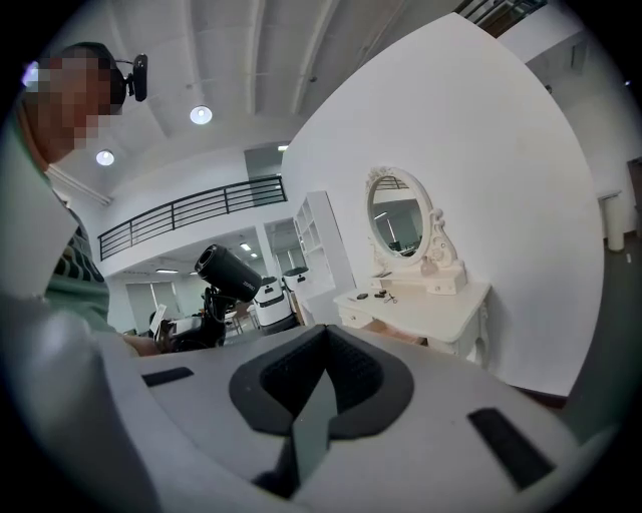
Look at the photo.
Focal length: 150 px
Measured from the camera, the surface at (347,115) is 1.04m away.
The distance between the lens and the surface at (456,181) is 0.56m.
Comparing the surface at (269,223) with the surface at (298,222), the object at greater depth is the surface at (269,223).
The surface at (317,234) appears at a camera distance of 1.84m.
